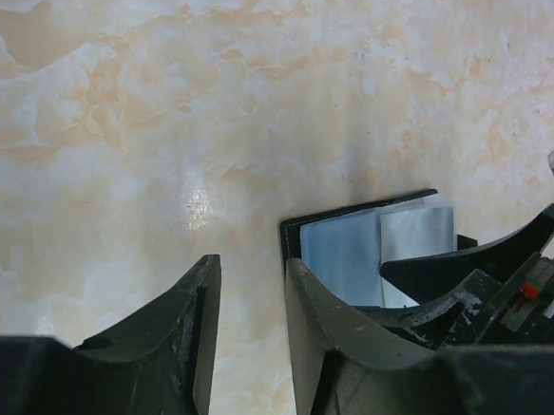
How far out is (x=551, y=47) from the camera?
0.448m

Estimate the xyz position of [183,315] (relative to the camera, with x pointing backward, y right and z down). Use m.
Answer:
(-0.089, -0.021, 0.024)

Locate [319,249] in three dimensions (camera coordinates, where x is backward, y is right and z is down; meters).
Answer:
(-0.276, 0.028, 0.028)

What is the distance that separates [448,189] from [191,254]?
0.792ft

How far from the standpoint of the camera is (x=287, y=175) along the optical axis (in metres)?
0.269

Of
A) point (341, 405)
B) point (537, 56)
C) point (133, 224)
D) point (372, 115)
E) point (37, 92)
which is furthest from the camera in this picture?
point (537, 56)

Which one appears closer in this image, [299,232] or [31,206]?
[31,206]

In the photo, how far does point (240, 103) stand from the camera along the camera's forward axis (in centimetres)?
24.7

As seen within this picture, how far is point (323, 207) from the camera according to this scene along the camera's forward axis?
28.8cm

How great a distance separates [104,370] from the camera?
0.041 metres

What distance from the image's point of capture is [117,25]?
205 mm

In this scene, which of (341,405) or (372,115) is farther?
(372,115)

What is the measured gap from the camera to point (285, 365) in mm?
278

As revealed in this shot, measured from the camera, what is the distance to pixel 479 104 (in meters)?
0.383

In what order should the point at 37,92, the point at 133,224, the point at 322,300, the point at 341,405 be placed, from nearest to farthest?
the point at 341,405, the point at 322,300, the point at 37,92, the point at 133,224

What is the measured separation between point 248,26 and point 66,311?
19.0 centimetres

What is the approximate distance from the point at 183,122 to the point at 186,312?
0.517 ft

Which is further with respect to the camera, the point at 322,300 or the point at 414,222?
the point at 414,222

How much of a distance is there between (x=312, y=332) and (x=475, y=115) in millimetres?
359

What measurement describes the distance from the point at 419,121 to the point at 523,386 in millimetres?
332

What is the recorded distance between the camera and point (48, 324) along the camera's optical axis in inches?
7.63

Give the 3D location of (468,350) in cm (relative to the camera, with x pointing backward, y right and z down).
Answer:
(-3.4, 1.5, 1.2)

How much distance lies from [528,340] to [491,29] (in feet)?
1.048
